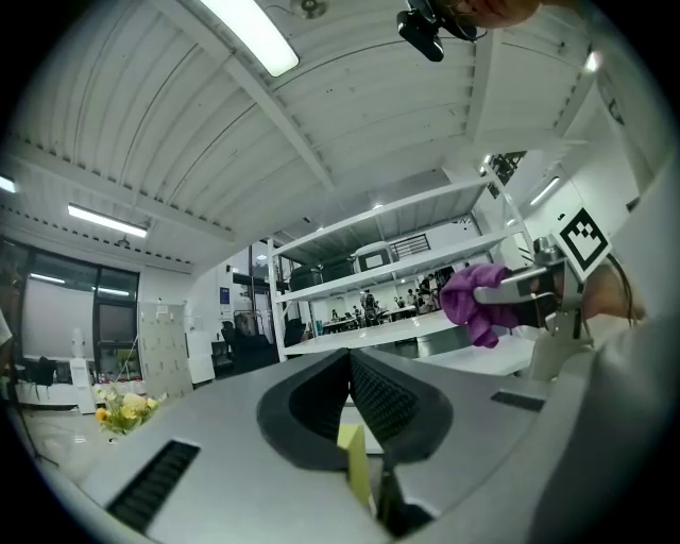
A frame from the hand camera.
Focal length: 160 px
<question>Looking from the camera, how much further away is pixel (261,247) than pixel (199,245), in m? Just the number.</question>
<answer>3.48</answer>
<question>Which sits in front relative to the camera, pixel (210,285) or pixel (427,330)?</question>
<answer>pixel (427,330)</answer>
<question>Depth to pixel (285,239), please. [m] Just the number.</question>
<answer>6.61</answer>
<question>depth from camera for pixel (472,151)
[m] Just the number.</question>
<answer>1.44</answer>
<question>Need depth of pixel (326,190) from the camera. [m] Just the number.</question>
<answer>1.97</answer>
